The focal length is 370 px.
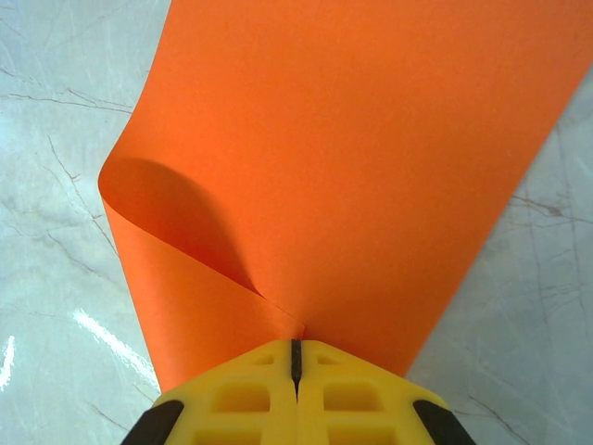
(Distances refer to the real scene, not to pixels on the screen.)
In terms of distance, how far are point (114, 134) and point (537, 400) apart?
127 mm

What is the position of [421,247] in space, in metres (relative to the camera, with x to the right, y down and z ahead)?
(0.029, 0.005, 0.081)

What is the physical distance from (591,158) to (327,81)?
0.181 ft

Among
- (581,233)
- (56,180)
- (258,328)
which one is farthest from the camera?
(56,180)

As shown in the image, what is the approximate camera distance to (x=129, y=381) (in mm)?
116

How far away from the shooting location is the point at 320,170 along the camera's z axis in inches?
3.41

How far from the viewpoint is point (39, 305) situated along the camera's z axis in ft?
0.415

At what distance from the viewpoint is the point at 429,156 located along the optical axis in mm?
78

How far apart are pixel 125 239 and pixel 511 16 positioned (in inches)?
4.19

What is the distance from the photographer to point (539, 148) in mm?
72

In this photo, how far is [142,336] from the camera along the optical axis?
11.2 centimetres

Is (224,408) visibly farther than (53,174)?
No

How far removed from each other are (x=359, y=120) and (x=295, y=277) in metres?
0.041

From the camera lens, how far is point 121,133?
106 mm

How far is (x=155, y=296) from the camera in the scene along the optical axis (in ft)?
0.334

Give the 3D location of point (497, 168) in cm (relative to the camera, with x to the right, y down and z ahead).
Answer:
(4.2, -1.1, 7.4)

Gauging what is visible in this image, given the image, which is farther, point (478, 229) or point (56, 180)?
point (56, 180)

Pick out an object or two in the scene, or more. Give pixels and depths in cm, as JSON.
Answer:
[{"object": "desk", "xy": [55, 111], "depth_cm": 11.4}]
